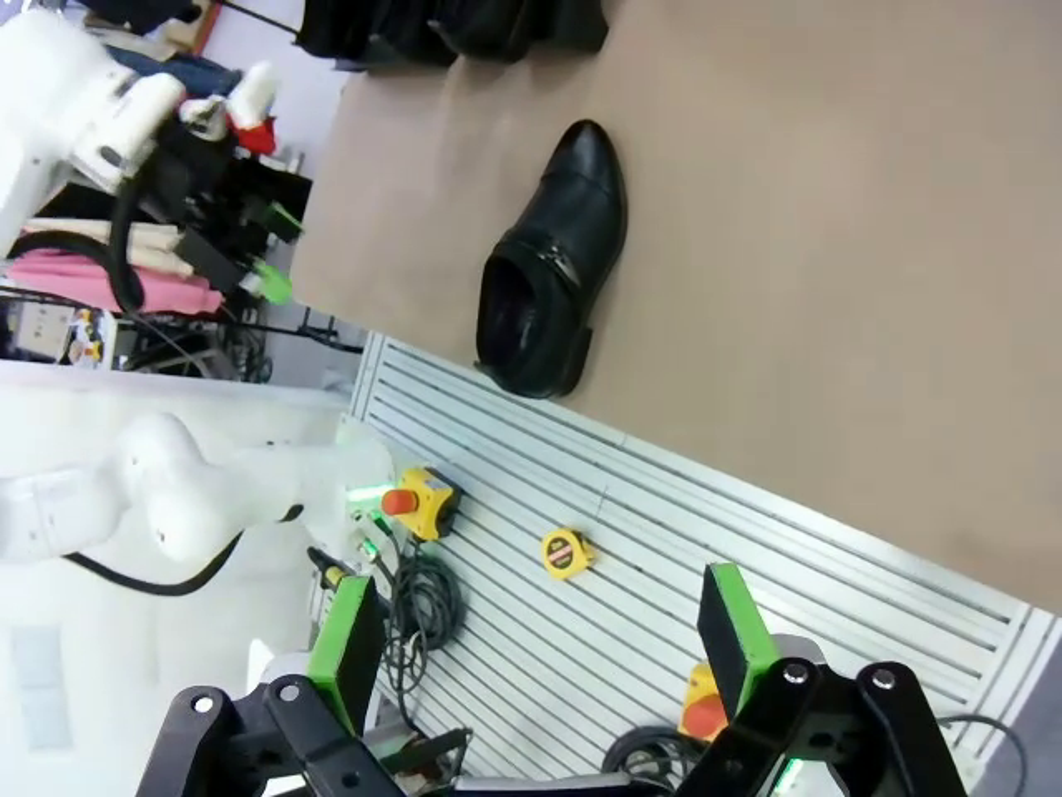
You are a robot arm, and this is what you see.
The left gripper takes the tall shoe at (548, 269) and the right gripper takes the tape measure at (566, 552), both held across their width. Which gripper is closed further, right arm or left arm?
right arm
From a fixed spot the same distance from both, which of the tall shoe or the tape measure would need more zoom to fill the frame?
the tape measure
Which of the tall shoe or the tape measure has the larger y coordinate if y increases upward in the image?
the tall shoe
